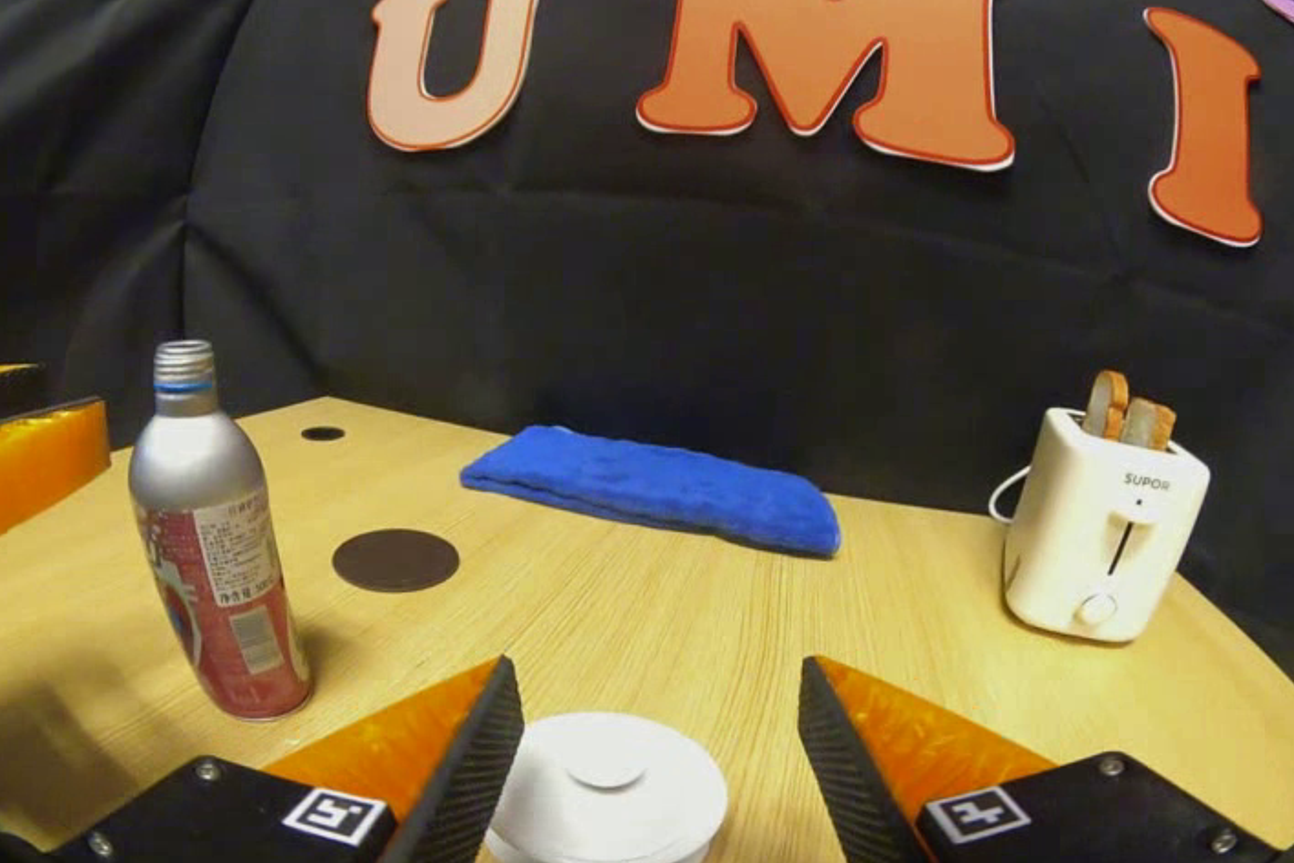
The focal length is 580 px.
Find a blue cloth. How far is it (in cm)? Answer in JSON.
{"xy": [605, 478], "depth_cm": 59.3}
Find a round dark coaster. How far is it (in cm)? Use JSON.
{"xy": [386, 560], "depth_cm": 42.1}
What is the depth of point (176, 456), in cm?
17.6
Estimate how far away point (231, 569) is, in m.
0.194
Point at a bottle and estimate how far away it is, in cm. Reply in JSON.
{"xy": [200, 481], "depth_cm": 18.1}
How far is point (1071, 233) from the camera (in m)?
0.435
